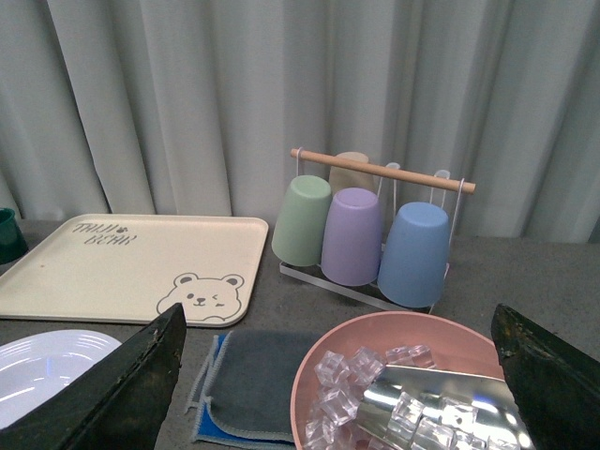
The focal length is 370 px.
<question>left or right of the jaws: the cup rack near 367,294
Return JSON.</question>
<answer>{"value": "right"}</answer>
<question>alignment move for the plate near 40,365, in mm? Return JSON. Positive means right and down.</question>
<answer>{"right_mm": -298, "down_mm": 267}</answer>
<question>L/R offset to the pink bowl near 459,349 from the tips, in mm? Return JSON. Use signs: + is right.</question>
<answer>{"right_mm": 141}</answer>
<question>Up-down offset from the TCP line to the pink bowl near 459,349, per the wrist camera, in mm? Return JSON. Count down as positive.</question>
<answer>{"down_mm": 201}</answer>
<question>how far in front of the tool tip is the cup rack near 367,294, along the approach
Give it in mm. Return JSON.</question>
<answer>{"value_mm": 327}</answer>
